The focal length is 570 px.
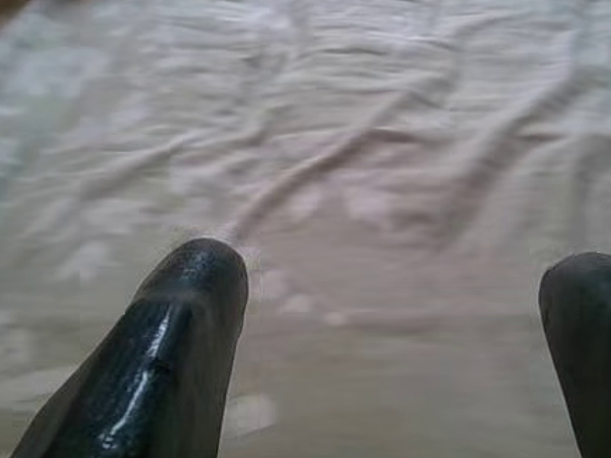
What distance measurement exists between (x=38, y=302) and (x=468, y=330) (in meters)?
0.241

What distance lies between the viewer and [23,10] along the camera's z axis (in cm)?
51.6

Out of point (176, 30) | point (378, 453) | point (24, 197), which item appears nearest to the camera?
point (378, 453)

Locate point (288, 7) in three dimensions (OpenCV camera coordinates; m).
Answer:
(-0.016, -0.206, 0.536)

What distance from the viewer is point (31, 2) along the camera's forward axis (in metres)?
0.524

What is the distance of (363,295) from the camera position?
0.326 m

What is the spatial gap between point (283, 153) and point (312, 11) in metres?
0.196

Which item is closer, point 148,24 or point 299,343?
point 299,343

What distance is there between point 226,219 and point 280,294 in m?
0.067

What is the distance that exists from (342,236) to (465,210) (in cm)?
8.5

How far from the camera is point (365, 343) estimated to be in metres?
0.307

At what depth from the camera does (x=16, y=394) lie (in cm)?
29.5

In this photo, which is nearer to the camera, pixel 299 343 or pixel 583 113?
pixel 299 343

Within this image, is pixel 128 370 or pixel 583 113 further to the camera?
pixel 583 113

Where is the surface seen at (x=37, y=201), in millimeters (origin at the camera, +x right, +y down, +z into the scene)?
(-171, -17, 376)

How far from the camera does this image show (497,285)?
0.328 m

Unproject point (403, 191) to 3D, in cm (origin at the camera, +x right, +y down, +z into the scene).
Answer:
(6.6, -2.5, 37.9)

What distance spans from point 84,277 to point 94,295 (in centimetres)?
1.5

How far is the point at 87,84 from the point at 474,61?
31.5 centimetres

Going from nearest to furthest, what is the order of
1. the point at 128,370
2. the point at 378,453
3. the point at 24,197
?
the point at 128,370 → the point at 378,453 → the point at 24,197

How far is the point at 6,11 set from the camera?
0.514 meters

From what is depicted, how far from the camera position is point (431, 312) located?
1.043 ft

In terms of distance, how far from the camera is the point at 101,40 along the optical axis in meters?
0.494
